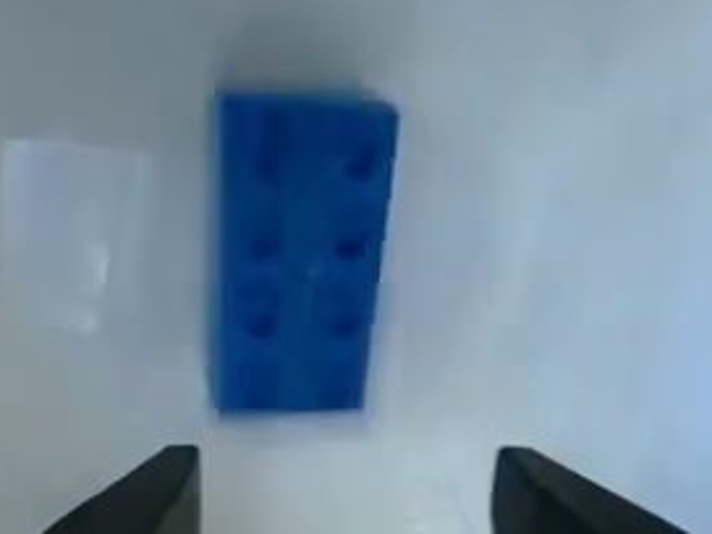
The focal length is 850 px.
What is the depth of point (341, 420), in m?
0.212
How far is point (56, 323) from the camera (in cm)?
18.9
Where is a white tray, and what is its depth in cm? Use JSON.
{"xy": [697, 179], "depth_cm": 18.7}
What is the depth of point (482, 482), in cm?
22.6
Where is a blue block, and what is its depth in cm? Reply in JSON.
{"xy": [302, 252], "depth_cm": 17.0}
